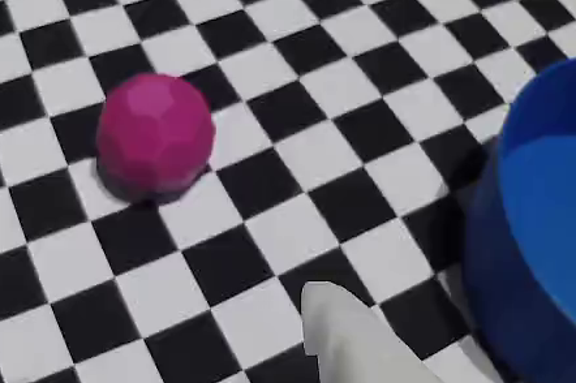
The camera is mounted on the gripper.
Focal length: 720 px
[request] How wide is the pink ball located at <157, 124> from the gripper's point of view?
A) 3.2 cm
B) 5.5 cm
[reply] A
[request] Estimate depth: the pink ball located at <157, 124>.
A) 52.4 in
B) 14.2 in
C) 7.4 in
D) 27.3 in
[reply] C
